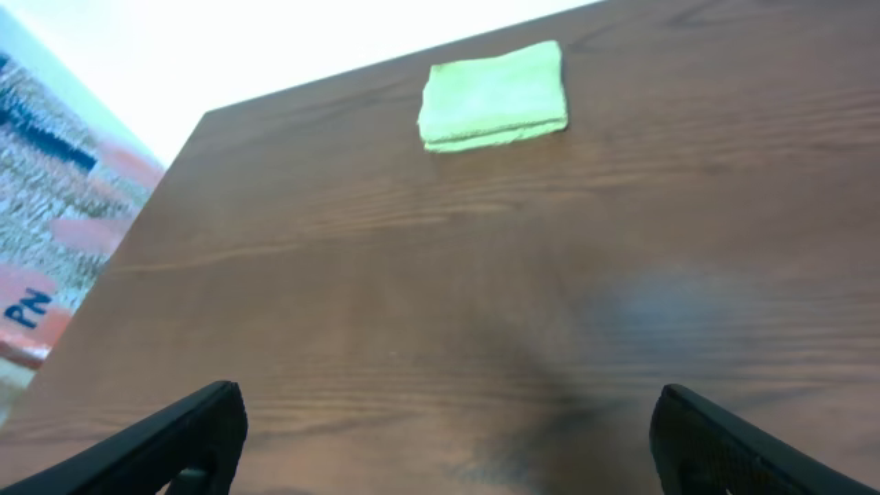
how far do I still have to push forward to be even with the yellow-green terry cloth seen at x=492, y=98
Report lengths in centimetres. 43.0 centimetres more.
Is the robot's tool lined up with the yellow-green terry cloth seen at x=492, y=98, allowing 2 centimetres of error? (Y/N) N
